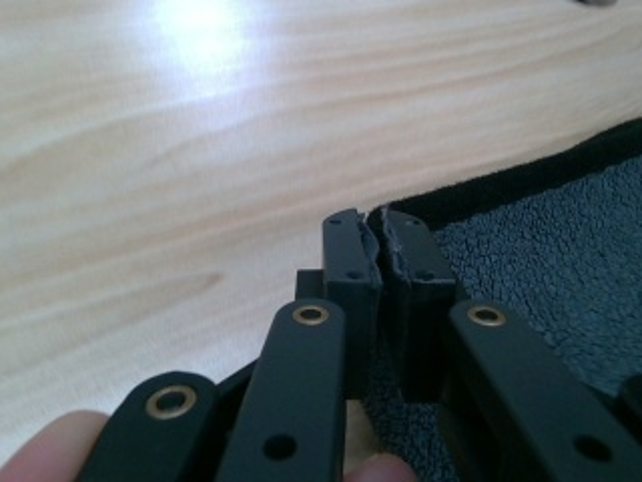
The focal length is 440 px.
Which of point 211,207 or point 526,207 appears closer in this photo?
point 211,207

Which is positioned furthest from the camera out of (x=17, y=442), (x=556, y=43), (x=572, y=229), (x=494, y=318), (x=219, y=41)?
(x=556, y=43)

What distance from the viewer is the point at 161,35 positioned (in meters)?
0.18

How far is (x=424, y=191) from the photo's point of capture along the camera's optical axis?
0.16m

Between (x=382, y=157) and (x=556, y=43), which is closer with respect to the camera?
(x=382, y=157)

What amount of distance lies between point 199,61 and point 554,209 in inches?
5.87

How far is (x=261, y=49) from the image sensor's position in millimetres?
181

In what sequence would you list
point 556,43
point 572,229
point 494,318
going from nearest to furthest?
point 494,318 → point 572,229 → point 556,43

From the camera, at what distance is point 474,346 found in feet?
0.22

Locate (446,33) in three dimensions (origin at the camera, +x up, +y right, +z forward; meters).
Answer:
(0.099, 0.060, 0.206)

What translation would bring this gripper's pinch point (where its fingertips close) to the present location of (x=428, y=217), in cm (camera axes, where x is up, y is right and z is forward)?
(1.0, 2.4, 3.4)

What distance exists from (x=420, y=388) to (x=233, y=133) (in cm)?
11.2

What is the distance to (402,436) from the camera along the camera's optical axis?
0.316 ft

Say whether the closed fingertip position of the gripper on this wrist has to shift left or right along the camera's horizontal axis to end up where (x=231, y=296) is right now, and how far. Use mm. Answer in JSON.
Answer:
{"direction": "left", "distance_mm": 38}

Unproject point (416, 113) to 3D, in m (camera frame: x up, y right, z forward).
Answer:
(0.052, 0.039, 0.176)

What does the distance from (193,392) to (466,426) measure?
1.73 inches

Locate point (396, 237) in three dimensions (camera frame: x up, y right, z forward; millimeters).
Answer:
(1, 17, 98)

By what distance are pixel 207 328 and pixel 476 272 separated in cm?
8.4

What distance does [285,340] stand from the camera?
0.07 meters

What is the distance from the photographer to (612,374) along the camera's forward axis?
0.401 ft

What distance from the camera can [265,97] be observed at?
16.8 centimetres

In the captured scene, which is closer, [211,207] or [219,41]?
[211,207]

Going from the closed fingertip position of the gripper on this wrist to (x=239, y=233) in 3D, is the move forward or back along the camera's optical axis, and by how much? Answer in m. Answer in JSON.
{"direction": "forward", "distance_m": 0.027}

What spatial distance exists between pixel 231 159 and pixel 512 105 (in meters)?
0.12

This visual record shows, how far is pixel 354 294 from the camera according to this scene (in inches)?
3.23

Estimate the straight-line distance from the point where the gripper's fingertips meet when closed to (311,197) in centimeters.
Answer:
4.3

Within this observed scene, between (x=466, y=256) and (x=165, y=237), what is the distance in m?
0.10
